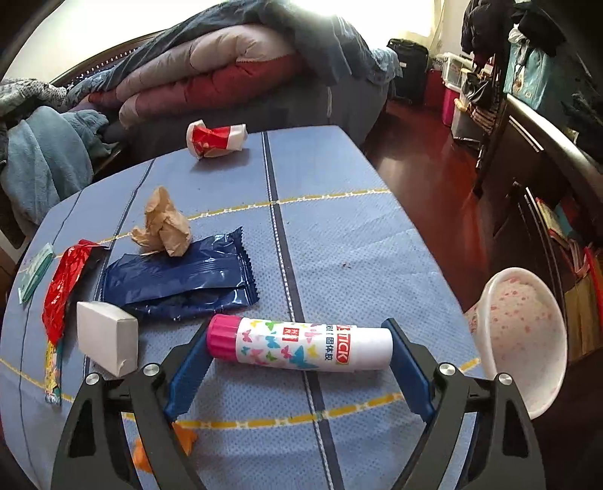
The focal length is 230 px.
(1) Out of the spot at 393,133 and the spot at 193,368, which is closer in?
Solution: The spot at 193,368 is the nearer one.
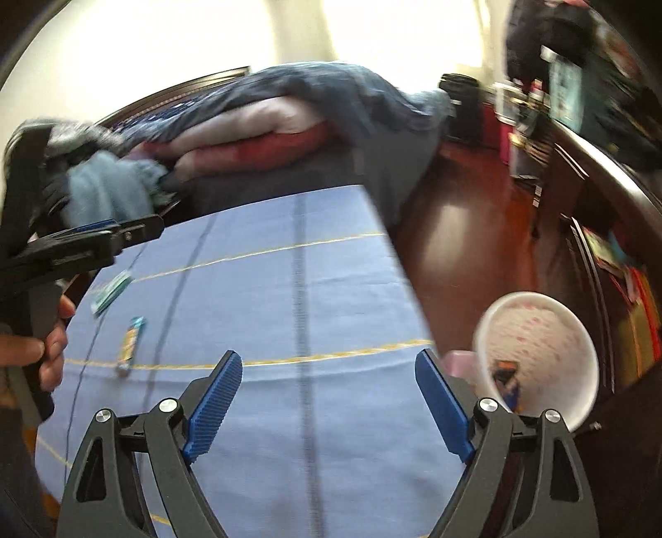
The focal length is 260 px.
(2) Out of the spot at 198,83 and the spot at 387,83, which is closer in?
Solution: The spot at 387,83 is the nearer one.
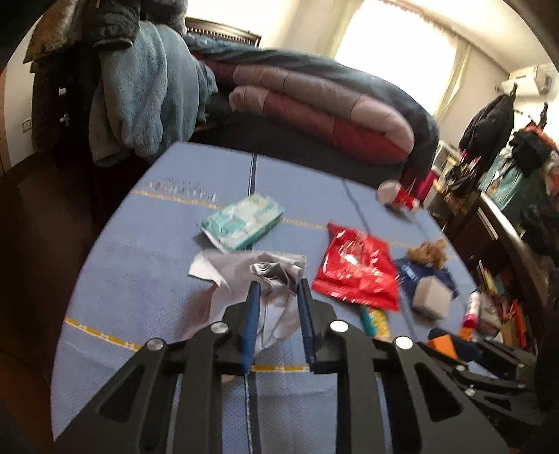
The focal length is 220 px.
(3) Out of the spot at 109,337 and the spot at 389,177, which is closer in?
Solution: The spot at 109,337 is the nearer one.
